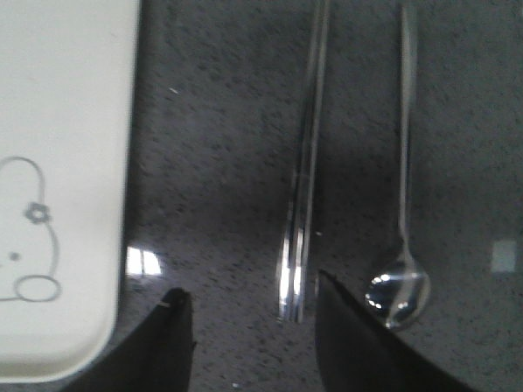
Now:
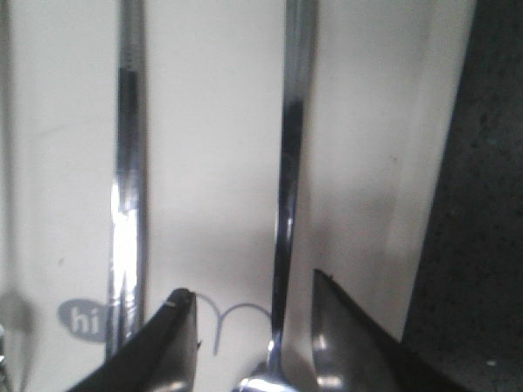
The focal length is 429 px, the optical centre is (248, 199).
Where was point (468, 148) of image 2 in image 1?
[160, 27]
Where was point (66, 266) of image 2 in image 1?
out of view
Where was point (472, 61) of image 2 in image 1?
out of view
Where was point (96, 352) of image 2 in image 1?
out of view
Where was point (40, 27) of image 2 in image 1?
out of view
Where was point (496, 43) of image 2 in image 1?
out of view
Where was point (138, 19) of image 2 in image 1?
out of view
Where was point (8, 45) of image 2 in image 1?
out of view
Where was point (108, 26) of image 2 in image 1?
out of view
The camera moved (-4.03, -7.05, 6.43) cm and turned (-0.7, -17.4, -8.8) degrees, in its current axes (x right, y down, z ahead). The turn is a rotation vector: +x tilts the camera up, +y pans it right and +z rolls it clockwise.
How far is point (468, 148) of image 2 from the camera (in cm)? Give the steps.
Same point in image 1: (160, 27)
Lens distortion: small
Without the rotation = (160, 27) rotated by (0.7, 17.4, 8.8) degrees = (319, 21)
Shift in x = 319 − 468 = -149 px
Pixels from centre = 319 − 248 = 71 px
Depth = (focal length × move right − pixels from centre × move ahead) / shift = (429 × (-4.03) − 71 × 6.43) / (-149) = (-1728.87 − 456.53) / (-149) = -2185.4 / (-149) = 14.7 cm
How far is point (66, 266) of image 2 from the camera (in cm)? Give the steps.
Same point in image 1: out of view, so can't triangulate
Depth ≈ 17.8 cm
